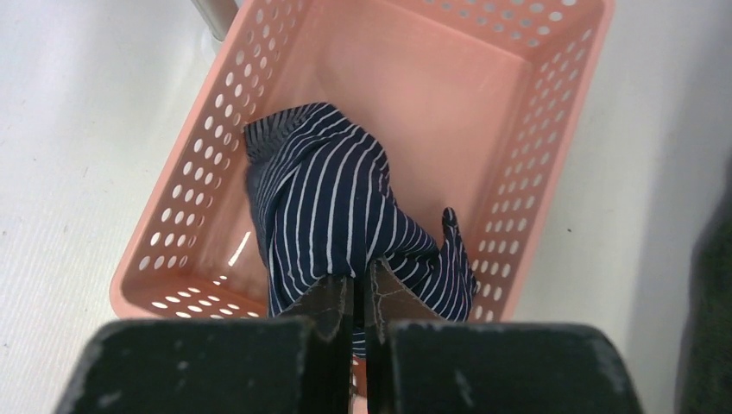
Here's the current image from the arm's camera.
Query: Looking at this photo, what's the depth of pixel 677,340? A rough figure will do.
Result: 30 cm.
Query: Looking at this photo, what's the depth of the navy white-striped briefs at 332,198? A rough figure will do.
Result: 14 cm.
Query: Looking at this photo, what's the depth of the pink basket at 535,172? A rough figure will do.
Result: 24 cm.
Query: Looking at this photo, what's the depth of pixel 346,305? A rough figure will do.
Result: 9 cm.
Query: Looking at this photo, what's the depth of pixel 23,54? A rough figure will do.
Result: 29 cm.
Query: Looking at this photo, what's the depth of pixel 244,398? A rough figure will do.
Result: 3 cm.
